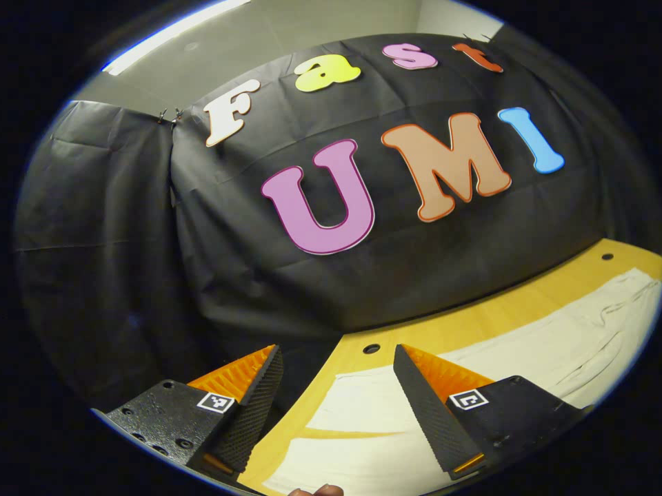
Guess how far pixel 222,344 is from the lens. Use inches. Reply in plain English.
The estimated depth of pixel 222,344 from the camera is 26.6 in.

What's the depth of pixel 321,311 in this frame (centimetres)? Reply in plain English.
The camera sees pixel 321,311 at a depth of 67.9 cm.

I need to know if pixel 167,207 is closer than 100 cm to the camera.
Yep.

